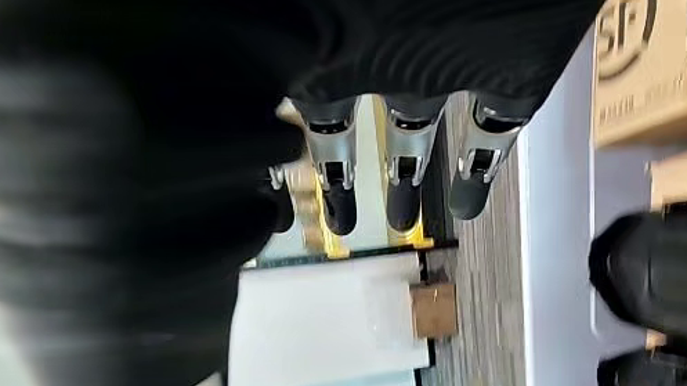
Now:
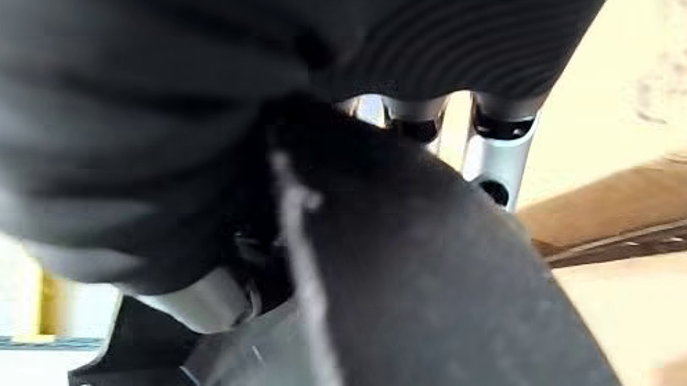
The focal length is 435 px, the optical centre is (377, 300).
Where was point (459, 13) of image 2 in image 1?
on the gripper
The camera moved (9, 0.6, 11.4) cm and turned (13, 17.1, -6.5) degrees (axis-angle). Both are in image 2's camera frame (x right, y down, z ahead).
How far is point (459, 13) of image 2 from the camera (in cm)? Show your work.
Match in image 1: it moves with the camera, so can't triangulate
Depth by eye ≈ 6.3 cm
